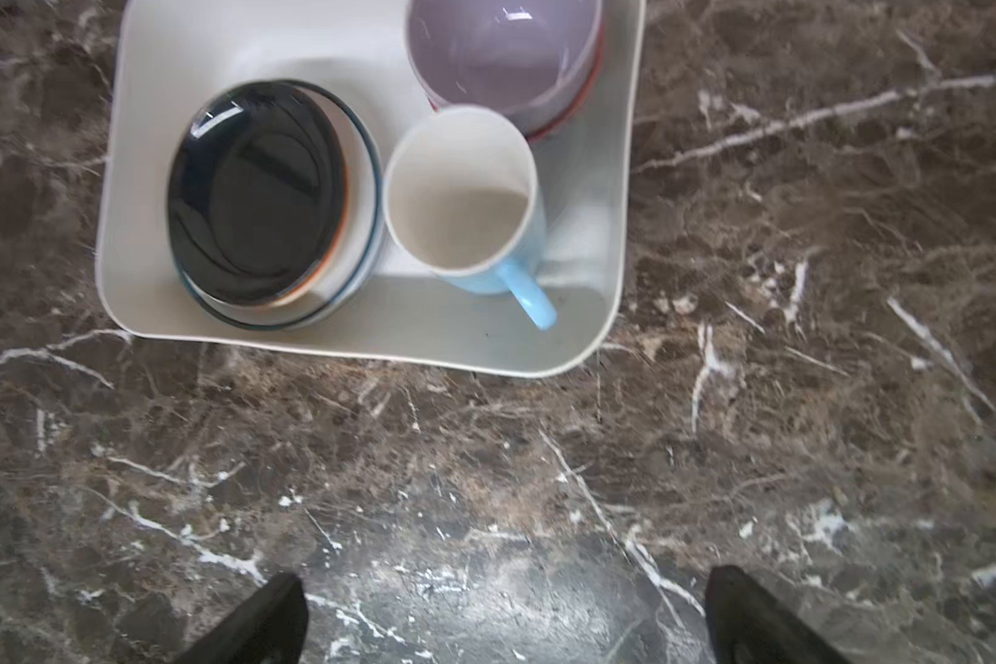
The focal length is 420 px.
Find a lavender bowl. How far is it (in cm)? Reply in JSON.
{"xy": [506, 46], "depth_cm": 27.4}
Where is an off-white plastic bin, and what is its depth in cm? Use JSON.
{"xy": [441, 328], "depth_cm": 32.0}
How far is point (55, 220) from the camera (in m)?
0.41
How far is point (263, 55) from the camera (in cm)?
35.8
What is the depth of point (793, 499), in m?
0.27
